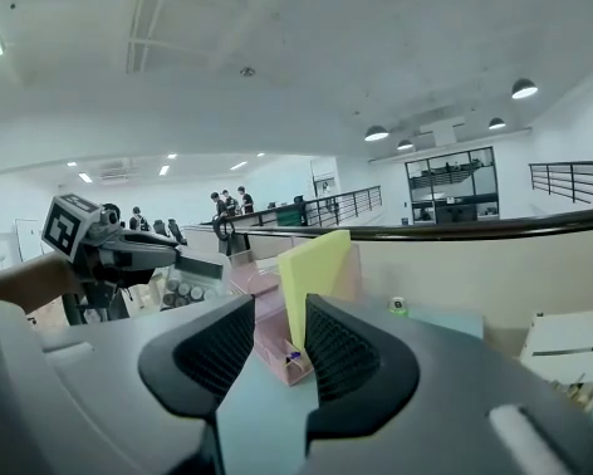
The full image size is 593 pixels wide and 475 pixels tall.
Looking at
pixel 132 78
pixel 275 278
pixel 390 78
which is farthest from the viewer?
pixel 390 78

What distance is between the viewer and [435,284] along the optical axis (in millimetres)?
586

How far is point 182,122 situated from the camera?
2.453 m

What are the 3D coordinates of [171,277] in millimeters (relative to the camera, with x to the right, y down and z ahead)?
(-163, 58, 223)

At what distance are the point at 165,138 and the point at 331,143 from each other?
4041 mm

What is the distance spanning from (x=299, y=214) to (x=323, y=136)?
2115 millimetres

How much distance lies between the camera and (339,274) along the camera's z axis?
0.518 m

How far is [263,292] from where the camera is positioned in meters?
0.588

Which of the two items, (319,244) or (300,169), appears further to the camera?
(300,169)

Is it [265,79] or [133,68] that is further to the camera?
[265,79]

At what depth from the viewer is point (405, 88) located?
3.313 meters

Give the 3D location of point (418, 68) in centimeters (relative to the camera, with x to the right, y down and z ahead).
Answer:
(265.4, -332.9, 261.8)

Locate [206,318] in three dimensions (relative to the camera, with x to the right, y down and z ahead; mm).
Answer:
(-37, 36, 75)

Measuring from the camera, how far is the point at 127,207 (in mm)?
4616

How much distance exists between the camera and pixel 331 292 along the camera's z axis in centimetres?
50.0

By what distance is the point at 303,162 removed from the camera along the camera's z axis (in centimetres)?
558.5

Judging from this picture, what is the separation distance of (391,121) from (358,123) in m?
1.179

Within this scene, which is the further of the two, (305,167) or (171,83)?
(305,167)

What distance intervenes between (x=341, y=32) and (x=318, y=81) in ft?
3.619

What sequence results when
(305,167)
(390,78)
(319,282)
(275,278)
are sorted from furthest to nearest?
(305,167) > (390,78) > (275,278) > (319,282)

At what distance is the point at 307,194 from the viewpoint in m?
5.685

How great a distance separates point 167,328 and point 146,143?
135.94 inches

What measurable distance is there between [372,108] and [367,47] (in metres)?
2.111
